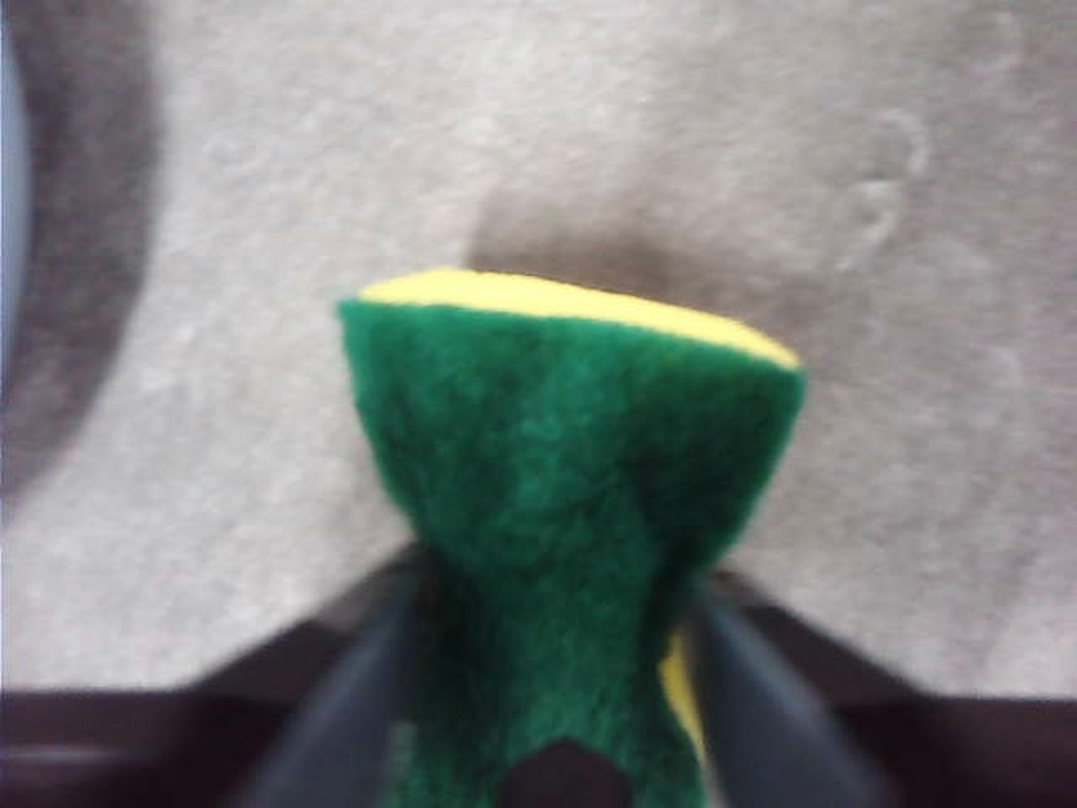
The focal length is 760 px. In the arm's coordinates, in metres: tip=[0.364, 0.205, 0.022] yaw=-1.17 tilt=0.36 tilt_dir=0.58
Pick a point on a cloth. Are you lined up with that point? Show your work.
Cloth: pixel (572, 457)
Spot straight below the gripper: (551, 548)
Error right in the picture ≈ 0.004 m
Error up in the picture ≈ 0.018 m
Picture right, in the arm's axes = (cos(yaw), sin(yaw)) = (cos(-1.17), sin(-1.17)) = (0.390, -0.921)
Picture up, in the arm's axes = (-sin(yaw), cos(yaw)) = (0.921, 0.390)
Move = error right · picture right + error up · picture up = 0.004 · (0.390, -0.921) + 0.018 · (0.921, 0.390) = (0.018, 0.003) m
Goal = tip + move = (0.364, 0.205) + (0.018, 0.003) = (0.382, 0.208) m
Distance to move = √(0.018² + 0.003²) = 0.018 m
Lined up (within 0.02 m)? 0.018 < 0.02, so yes
